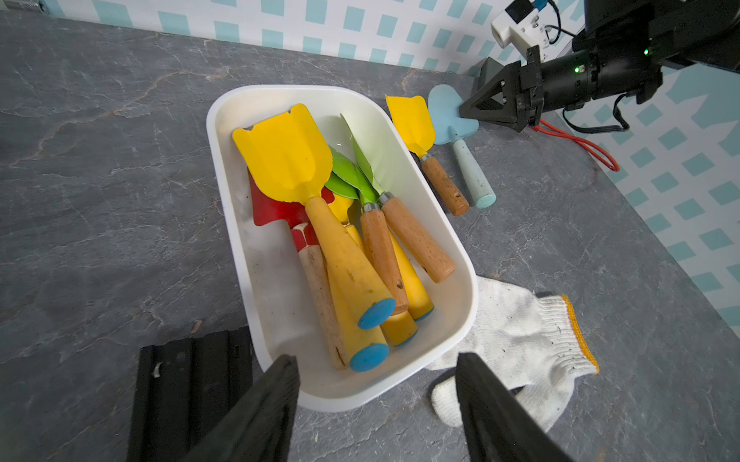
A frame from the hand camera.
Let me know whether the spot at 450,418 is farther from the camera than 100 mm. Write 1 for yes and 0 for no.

1

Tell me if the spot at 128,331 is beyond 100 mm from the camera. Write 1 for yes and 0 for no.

1

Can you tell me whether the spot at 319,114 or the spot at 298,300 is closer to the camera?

The spot at 298,300 is in front.

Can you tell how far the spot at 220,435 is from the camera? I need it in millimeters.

The camera is 60 mm from the spot at 220,435.

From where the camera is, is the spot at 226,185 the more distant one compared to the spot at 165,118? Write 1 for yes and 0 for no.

0

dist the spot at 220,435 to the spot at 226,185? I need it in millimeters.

It comes to 145 mm.

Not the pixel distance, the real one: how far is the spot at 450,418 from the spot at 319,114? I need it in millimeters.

Straight line: 284 mm.

